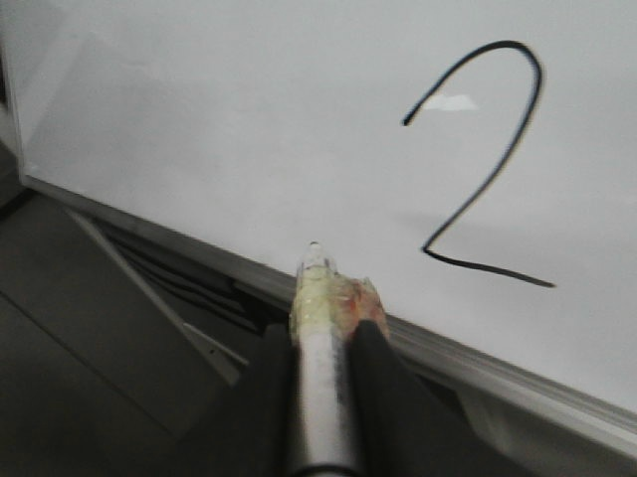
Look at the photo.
Operator: Estimate the distance from the camera to the marker. I need it in m. Just the number. Not visible? Then just say "none".
Robot: 0.093
